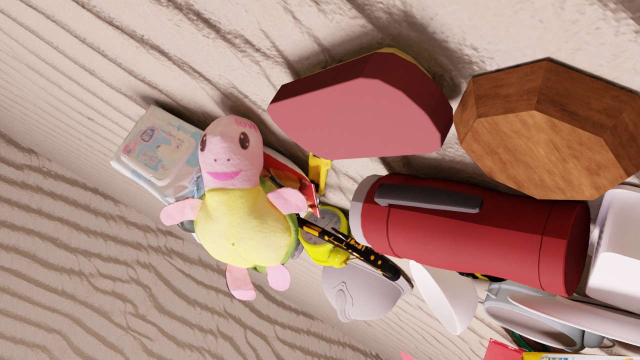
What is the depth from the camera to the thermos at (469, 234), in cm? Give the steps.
Edges: (348, 211), (588, 249)
Physical span parallel to the image plane ≈ 21.9 cm
Span in the image = √((588 − 348)² + (249 − 211)²) = 243 px
Focal length ≈ 460 px
Distance = focal length × physical span ÷ span in the image = 460 × 21.9 ÷ 243 = 41.5 cm
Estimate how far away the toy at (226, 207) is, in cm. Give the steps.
Edges: (228, 115), (247, 300)
Physical span parallel to the image plane ≈ 23.0 cm
Span in the image = √((247 − 228)² + (300 − 115)²) = 186 px
Distance = focal length × physical span ÷ span in the image = 460 × 23.0 ÷ 186 = 56.9 cm
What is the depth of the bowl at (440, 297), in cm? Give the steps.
Edges: (411, 260), (460, 333)
Physical span parallel to the image plane ≈ 12.1 cm
Span in the image = √((460 − 411)² + (333 − 260)²) = 88 px
Distance = focal length × physical span ÷ span in the image = 460 × 12.1 ÷ 88 = 63.2 cm
